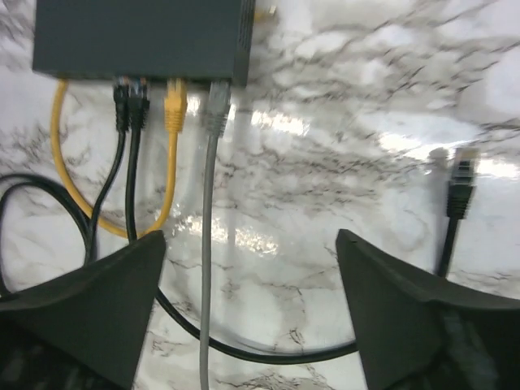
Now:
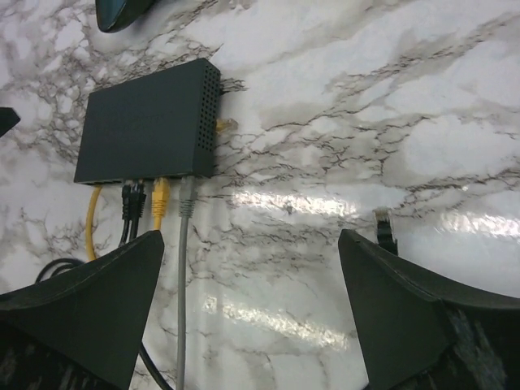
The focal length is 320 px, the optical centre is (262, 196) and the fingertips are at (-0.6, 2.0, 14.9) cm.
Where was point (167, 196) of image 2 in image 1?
[185, 105]
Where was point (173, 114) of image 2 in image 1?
out of view
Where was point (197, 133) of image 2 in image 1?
[239, 24]
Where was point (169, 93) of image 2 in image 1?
out of view
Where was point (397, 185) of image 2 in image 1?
[472, 121]
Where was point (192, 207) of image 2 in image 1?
[223, 123]
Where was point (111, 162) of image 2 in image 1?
[96, 49]
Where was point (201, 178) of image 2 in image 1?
[233, 86]
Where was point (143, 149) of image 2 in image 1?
[150, 35]
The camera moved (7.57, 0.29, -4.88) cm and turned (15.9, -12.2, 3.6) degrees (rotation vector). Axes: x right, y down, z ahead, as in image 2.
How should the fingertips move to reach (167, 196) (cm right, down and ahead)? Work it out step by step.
In image 1: (185, 105)
Lens distortion: small
Without the rotation = (185, 105) rotated by (-15.9, 12.2, -3.6) degrees = (254, 200)
Parallax in x = 254 - 167 = 87 px
Pixels from centre = 254 - 262 = -8 px
Depth = (focal length × move right - pixels from centre × move ahead) / parallax = (320 × 7.57 - (-8) × (-4.88)) / 87 = (2422.4 - 39.04) / 87 = 2383.36 / 87 = 27.4 cm
Right of the camera = (x - centre x) × depth / focal length = (167 - 262) × 27.4 / 320 = -8.1 cm
Down from the camera = (y - centre y) × depth / focal length = (196 - 196) × 27.4 / 320 = 0.0 cm
From the fingertips = (right, down, depth) - fingertips = (-8.1, 0.0, 27.4) - (-0.6, 2.0, 14.9) = (-7.5, -2.0, 12.5) cm
Between the fingers? no
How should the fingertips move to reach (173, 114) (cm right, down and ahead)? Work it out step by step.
In image 1: out of view, so can't triangulate
Estimated depth ≈ 27.0 cm
Right of the camera = (x - centre x) × depth / focal length = (173 - 262) × 27.0 / 320 = -7.5 cm
Down from the camera = (y - centre y) × depth / focal length = (114 - 196) × 27.0 / 320 = -6.9 cm
From the fingertips = (right, down, depth) - fingertips = (-7.5, -6.9, 27.0) - (-0.6, 2.0, 14.9) = (-6.9, -8.9, 12.1) cm
Between the fingers? no
